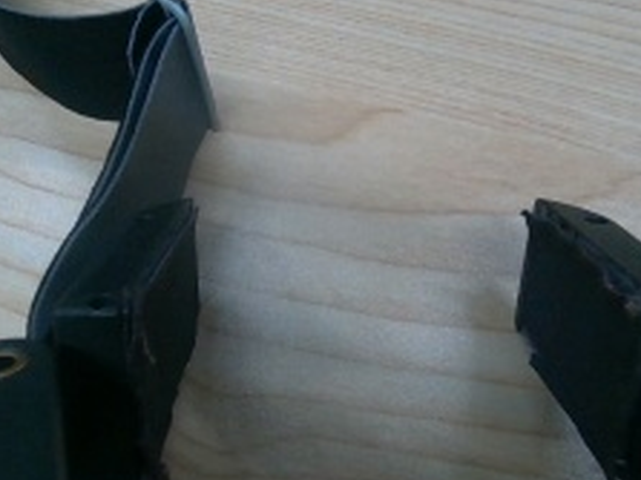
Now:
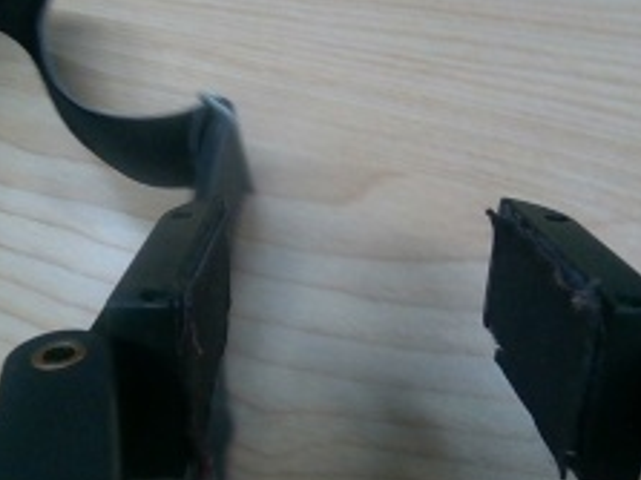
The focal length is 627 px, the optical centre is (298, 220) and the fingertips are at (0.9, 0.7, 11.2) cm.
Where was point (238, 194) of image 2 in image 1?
[198, 132]
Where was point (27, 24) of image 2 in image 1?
out of view
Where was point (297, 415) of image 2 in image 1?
[261, 400]
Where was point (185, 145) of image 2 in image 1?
[127, 50]
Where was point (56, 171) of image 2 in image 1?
out of view
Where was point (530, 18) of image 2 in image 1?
out of view
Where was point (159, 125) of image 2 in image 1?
[92, 28]
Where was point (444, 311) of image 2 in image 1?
[448, 275]
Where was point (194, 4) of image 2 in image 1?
out of view
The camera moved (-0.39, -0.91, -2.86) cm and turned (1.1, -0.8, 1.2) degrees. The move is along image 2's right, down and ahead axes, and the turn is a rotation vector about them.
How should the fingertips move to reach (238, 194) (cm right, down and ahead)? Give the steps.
Match in image 1: (198, 132)
Lens distortion: small
Corrected for the turn = (198, 132) rotated by (-1.1, 0.8, -1.2) degrees = (206, 146)
Parallax in y = 146 - 194 = -48 px
Pixels from centre = 146 - 220 = -74 px
Depth = (focal length · move down - pixels from centre · move ahead) / parallax = (627 · (-0.91) - (-74) · (-2.86)) / (-48) = (-570.57 - 211.64) / (-48) = -782.21 / (-48) = 16.3 cm
Right of the camera = (x - centre x) · depth / focal length = (238 - 298) · 16.3 / 627 = -1.6 cm
Down from the camera = (y - centre y) · depth / focal length = (194 - 220) · 16.3 / 627 = -0.7 cm
From the fingertips = (right, down, depth) - fingertips = (-1.6, -0.7, 16.3) - (0.9, 0.7, 11.2) = (-2.5, -1.4, 5.1) cm
Between the fingers? no
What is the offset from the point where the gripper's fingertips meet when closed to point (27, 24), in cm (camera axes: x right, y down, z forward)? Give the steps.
Match in image 1: out of view, so can't triangulate
Depth by eye ≈ 17.6 cm
Right of the camera = (x - centre x) · depth / focal length = (27 - 298) · 17.6 / 627 = -7.6 cm
Down from the camera = (y - centre y) · depth / focal length = (24 - 220) · 17.6 / 627 = -5.5 cm
From the fingertips = (right, down, depth) - fingertips = (-7.6, -5.5, 17.6) - (0.9, 0.7, 11.2) = (-8.5, -6.2, 6.4) cm
Between the fingers? no
